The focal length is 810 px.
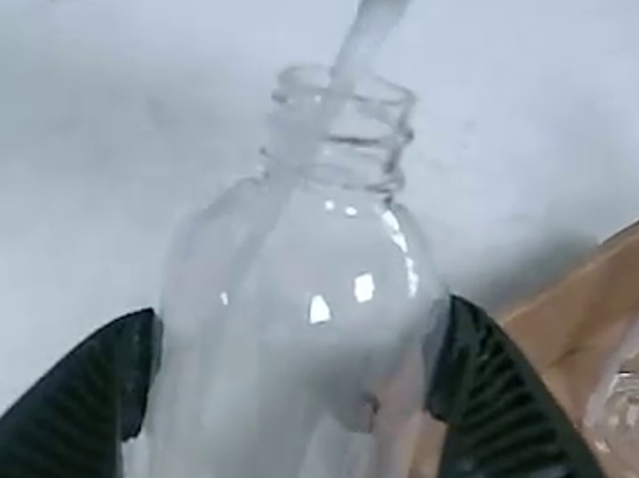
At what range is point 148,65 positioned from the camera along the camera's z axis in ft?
1.083

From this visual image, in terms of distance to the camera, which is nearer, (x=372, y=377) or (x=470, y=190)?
(x=372, y=377)

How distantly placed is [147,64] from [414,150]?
0.115m

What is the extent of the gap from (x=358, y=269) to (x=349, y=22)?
0.266 meters

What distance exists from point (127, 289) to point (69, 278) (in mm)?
18

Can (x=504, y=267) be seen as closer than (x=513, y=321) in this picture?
No

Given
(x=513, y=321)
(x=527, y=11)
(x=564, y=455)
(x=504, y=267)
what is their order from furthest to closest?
(x=527, y=11)
(x=504, y=267)
(x=513, y=321)
(x=564, y=455)

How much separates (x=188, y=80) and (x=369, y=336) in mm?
224

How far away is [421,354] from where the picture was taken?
13.0cm

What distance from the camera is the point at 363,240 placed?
0.405 ft

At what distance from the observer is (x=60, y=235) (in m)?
0.266

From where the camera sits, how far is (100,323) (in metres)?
0.246

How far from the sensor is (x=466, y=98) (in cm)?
34.4

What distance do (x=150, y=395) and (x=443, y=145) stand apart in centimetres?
21.4

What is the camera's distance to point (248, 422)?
0.429 feet

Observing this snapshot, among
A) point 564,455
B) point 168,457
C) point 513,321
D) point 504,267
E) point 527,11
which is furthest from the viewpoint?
point 527,11

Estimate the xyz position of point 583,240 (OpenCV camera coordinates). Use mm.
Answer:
(95, 1, 296)

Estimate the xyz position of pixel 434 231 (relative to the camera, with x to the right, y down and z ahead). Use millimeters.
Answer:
(41, -3, 289)

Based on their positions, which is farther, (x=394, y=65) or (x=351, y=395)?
(x=394, y=65)

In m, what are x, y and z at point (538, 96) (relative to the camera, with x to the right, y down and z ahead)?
(0.094, -0.062, 0.351)

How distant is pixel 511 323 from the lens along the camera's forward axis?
0.209m

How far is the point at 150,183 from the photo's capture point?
287 millimetres

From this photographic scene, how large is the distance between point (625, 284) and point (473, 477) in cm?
16.9
